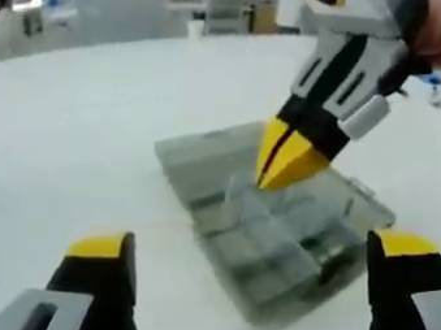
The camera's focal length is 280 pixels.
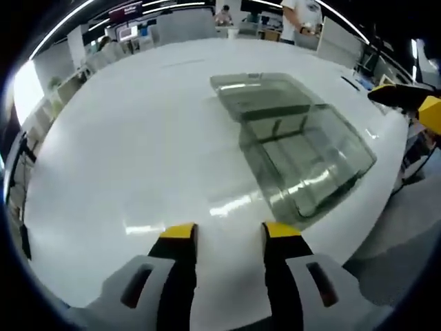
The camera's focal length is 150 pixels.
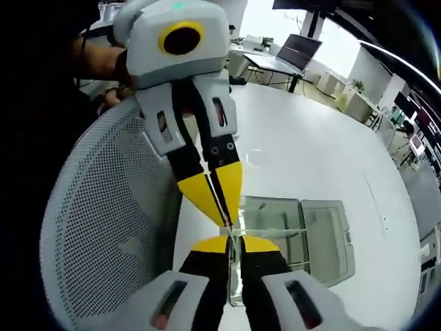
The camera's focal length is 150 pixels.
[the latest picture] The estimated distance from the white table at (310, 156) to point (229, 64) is 250.6 centimeters.
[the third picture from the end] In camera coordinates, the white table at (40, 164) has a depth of 34.8 centimeters.
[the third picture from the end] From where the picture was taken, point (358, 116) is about 14.2 centimeters away.
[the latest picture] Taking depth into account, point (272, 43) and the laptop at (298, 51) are 209.7 centimeters apart.
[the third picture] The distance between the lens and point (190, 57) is 8.3 centimeters.
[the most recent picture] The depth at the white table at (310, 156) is 36.4 centimeters.
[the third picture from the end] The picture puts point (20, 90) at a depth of 56.8 centimeters.
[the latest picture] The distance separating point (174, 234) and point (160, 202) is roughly 5.9 centimeters.
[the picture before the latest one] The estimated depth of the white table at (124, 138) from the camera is 18.7 centimeters.
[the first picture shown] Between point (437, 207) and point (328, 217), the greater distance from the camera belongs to point (437, 207).
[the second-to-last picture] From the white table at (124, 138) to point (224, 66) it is 32.0 centimeters.
